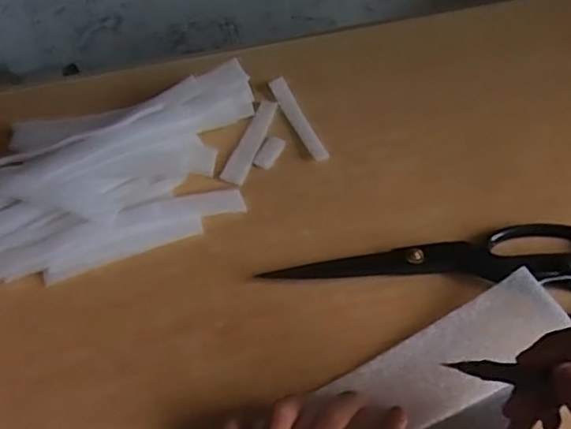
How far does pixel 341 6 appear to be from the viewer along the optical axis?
1287mm

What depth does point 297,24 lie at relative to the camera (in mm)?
1327

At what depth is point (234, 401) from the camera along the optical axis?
41.7cm

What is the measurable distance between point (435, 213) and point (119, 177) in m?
0.26

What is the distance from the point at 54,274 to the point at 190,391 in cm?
14.9

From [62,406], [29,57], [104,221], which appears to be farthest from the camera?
[29,57]

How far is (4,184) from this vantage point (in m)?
0.50

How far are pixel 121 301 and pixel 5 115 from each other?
11.67 inches

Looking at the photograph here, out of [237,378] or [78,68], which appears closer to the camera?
[237,378]

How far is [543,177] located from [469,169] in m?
0.06

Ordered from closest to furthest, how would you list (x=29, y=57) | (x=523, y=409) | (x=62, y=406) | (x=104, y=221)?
(x=523, y=409), (x=62, y=406), (x=104, y=221), (x=29, y=57)

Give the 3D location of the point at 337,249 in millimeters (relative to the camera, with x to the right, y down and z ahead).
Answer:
(40, 28, 477)

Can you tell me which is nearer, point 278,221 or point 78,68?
point 278,221

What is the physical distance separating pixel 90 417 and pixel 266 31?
1.08 m

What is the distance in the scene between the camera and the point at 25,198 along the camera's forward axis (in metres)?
0.49

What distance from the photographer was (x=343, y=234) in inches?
19.03

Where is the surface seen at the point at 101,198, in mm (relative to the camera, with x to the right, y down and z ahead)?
(-148, -13, 489)

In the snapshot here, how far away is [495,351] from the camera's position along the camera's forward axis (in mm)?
403

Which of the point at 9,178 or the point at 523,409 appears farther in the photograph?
the point at 9,178

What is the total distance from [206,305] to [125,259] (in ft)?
0.26

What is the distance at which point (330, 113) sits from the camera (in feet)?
1.84

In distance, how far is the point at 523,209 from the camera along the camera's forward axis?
48.5 cm

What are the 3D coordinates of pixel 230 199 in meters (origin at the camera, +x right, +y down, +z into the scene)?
(-0.046, -0.012, 0.514)
